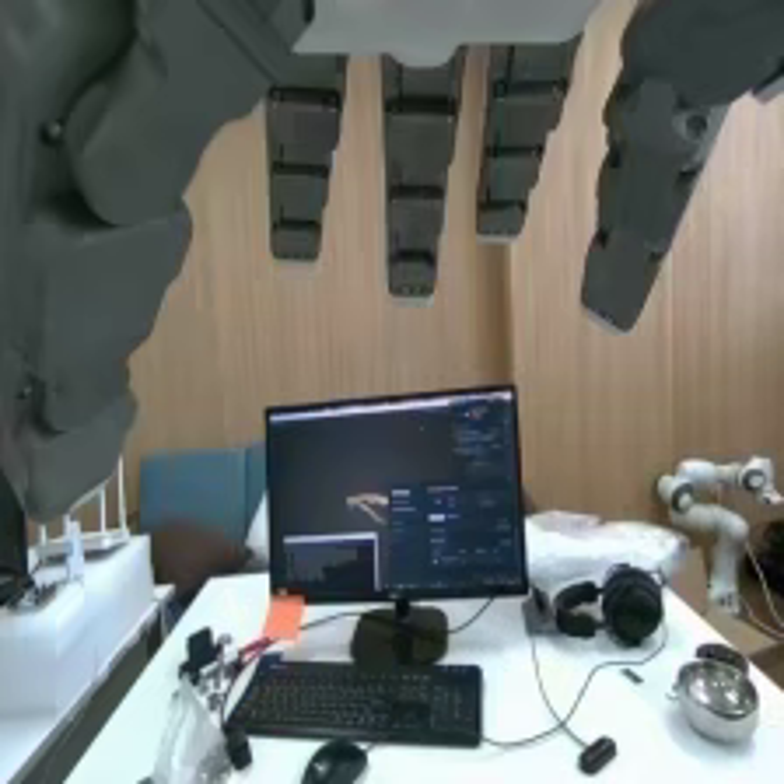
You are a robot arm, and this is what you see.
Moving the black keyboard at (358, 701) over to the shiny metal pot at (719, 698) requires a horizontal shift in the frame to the right.
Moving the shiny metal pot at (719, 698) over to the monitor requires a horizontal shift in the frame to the left.
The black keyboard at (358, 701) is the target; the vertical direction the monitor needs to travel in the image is down.
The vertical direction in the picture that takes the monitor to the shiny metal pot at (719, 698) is down.
